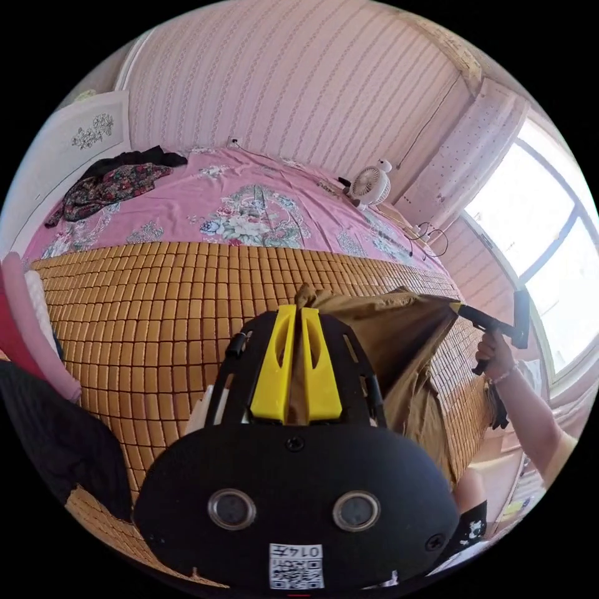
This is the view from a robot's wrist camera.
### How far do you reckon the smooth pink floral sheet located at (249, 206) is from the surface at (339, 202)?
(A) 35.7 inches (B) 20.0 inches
B

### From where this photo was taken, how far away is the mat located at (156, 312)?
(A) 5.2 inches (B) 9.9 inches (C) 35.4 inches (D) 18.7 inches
B

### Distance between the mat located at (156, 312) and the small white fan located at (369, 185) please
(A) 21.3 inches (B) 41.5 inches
B

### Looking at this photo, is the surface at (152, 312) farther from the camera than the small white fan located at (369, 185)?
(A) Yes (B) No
B

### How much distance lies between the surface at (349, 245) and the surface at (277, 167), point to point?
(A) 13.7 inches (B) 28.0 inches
B

